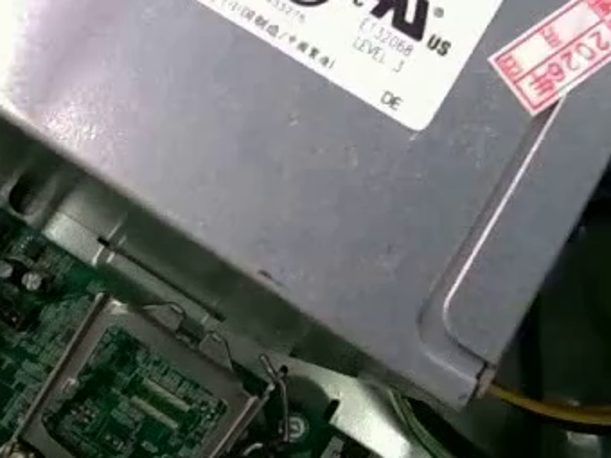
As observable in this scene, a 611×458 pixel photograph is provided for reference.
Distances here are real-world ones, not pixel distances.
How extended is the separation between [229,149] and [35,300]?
15.0 centimetres

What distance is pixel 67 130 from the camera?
62mm

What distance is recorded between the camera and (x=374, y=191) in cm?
6.6

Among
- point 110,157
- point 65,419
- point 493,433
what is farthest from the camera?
point 493,433

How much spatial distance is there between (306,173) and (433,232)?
13 mm

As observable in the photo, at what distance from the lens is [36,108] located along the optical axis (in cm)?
6.2

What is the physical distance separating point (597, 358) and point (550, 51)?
0.589 ft

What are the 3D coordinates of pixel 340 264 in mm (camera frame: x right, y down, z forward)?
(3, 3, 64)

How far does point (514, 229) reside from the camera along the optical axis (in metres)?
0.07

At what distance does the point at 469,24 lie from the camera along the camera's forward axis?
6.9 cm

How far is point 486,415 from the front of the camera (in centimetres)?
22.0

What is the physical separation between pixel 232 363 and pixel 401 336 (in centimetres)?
14.1

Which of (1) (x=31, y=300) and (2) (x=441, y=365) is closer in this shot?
(2) (x=441, y=365)

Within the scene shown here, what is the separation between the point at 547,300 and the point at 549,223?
0.17 metres

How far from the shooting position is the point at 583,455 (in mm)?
223

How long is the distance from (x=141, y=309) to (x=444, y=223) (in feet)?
0.47

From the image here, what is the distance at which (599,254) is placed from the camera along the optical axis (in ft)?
0.76

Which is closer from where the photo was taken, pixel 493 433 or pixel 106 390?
pixel 106 390

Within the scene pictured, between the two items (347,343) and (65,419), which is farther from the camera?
(65,419)

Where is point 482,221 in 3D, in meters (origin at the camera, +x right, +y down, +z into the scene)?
(0.016, -0.001, 0.067)

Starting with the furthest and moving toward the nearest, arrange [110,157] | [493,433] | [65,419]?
1. [493,433]
2. [65,419]
3. [110,157]

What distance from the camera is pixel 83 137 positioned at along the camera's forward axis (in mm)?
62

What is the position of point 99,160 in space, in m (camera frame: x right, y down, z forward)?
(-0.019, -0.006, 0.062)
